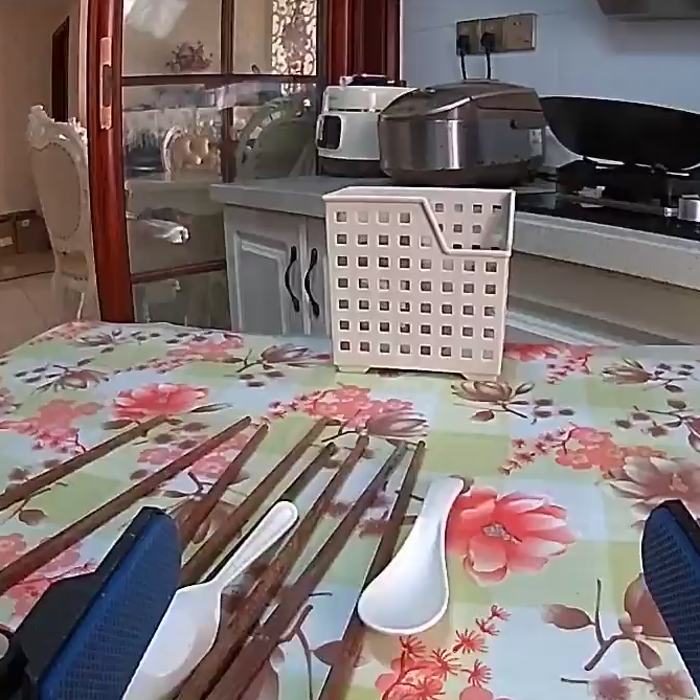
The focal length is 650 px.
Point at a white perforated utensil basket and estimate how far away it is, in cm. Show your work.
Pixel: (418, 260)
Opposite edges: (415, 369), (419, 187)
Size in the image = √((419 - 415)² + (369 - 187)²) = 182 px
Real size ≈ 14.6 cm
Distance from the camera = focal length × real size / size in the image = 650 × 14.6 / 182 = 52.1 cm
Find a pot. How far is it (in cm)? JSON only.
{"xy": [458, 132], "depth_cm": 115.5}
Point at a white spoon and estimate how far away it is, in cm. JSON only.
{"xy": [185, 637], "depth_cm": 21.9}
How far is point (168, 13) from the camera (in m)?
1.389
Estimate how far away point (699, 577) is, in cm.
8.8
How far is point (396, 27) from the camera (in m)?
1.683
